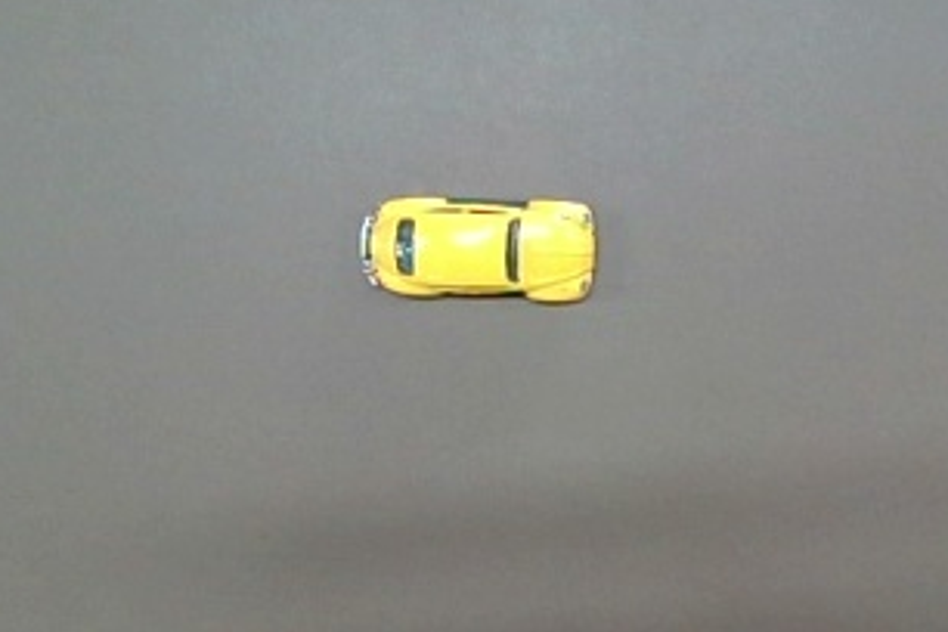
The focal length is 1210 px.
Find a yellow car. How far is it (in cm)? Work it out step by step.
Location: (425, 246)
Endpoints: (360, 246), (592, 252)
Apparent size = √((592 - 360)² + (252 - 246)²) = 232 px
Actual size ≈ 11.0 cm
Depth = focal length × actual size / apparent size = 1210 × 11.0 / 232 = 57.4 cm
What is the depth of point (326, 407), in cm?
59.2
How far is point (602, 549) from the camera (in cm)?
60.6
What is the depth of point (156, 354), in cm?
58.6
